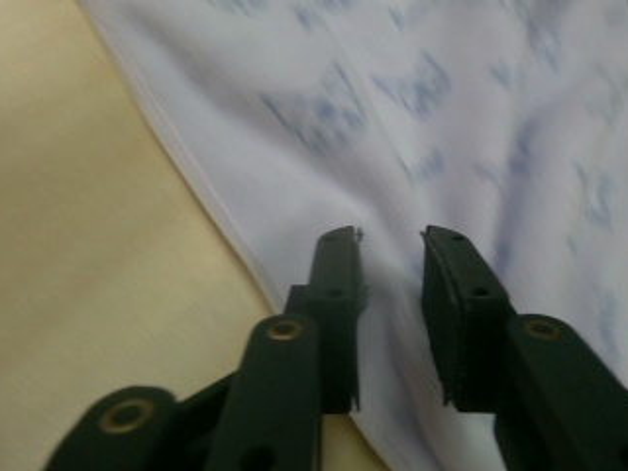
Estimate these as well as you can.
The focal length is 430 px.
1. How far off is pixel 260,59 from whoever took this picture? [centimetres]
About 14.3 centimetres.
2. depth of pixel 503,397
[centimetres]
About 7.2 centimetres.
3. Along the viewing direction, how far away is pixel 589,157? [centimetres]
About 16.7 centimetres.
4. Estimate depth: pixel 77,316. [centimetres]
About 11.8 centimetres.
